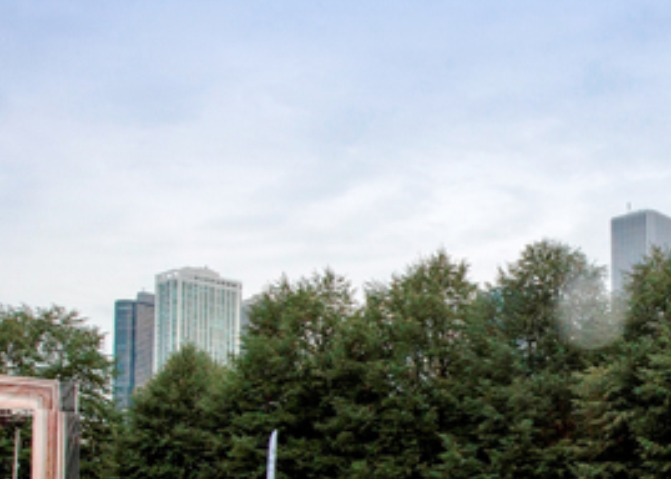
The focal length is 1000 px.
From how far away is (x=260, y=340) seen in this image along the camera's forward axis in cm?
3914

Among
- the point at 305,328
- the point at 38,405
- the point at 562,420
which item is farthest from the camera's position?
the point at 305,328

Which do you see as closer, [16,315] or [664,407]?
[664,407]

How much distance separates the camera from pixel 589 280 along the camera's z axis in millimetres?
35506

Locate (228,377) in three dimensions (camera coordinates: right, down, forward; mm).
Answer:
(-4291, 5559, 39611)

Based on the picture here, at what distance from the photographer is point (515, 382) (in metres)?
33.0

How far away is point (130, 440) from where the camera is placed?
40.4 metres

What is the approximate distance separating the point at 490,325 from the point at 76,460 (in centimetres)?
1548

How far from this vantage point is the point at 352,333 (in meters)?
37.1

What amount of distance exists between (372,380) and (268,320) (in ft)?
20.3

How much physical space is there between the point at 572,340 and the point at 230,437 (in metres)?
13.1

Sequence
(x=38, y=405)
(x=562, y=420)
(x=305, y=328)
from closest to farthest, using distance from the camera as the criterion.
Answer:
(x=38, y=405) → (x=562, y=420) → (x=305, y=328)

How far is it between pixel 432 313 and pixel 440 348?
128cm

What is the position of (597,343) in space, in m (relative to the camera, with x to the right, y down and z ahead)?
(8.43, 3.44, 33.65)

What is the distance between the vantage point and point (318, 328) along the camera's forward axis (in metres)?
39.8

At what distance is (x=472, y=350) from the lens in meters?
35.1

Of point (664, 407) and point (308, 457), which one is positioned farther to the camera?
point (308, 457)

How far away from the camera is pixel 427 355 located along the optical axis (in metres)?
36.4

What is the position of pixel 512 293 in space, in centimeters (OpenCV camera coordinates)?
(606, 193, 3565)

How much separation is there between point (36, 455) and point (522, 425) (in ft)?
49.2

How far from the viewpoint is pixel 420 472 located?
3354 cm

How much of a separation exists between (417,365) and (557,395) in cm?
534
